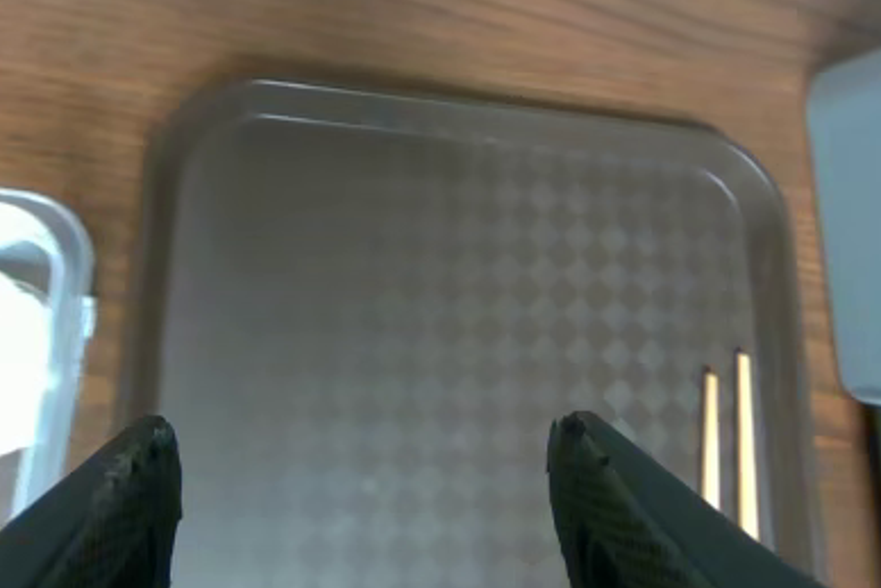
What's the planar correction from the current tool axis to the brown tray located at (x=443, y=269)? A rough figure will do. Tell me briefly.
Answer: Go 3 cm to the right and 10 cm down.
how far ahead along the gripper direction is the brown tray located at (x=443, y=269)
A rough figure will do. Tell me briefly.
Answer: It's 20 cm.
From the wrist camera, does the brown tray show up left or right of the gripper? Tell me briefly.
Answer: Right for the brown tray.
